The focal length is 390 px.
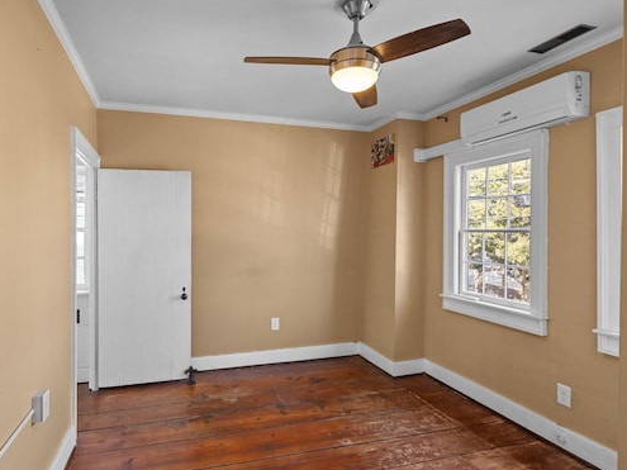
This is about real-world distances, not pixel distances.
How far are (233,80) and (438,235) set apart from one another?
7.58 ft

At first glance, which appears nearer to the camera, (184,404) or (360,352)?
(184,404)

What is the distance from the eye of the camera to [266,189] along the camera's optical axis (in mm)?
3996

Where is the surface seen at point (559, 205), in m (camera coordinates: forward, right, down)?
(2.72, 1.60, -0.19)

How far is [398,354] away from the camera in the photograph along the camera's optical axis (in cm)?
385

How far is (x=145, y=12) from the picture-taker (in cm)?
201

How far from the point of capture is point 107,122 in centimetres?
341

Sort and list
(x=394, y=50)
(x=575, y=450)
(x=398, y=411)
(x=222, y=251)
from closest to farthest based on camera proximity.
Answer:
1. (x=394, y=50)
2. (x=575, y=450)
3. (x=398, y=411)
4. (x=222, y=251)

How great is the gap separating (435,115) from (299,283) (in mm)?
2126

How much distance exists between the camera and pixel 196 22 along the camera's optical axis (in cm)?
213

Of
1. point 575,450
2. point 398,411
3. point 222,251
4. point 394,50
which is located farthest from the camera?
point 222,251

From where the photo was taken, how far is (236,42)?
2383mm

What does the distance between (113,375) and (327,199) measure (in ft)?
8.86

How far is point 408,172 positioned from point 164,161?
2.36 meters

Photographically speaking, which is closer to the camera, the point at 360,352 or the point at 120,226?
the point at 120,226

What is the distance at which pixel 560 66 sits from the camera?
2.73 metres

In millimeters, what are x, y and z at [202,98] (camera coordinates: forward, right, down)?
(3345, -982, -1196)

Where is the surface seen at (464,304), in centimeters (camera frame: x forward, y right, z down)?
(348, 129, 60)

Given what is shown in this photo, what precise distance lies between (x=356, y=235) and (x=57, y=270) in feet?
9.84

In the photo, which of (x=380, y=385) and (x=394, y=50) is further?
(x=380, y=385)

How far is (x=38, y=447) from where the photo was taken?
5.88 ft

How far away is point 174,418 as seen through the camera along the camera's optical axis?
280cm

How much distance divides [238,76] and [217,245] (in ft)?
5.34
